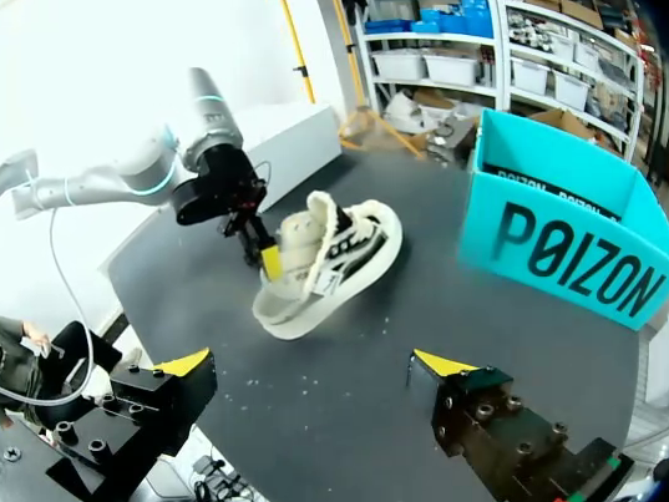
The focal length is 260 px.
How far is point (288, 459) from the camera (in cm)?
23.7
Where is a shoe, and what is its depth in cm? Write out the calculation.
Position in the image: (333, 259)
Opposite edges: (282, 222), (354, 295)
Span in pixels = √((354 − 282)² + (295 − 222)²) = 103 px
Real span ≈ 13.6 cm
Depth = focal length × real span / span in pixels = 260 × 13.6 / 103 = 34.3 cm
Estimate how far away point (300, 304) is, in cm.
32.4
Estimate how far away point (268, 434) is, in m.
0.261
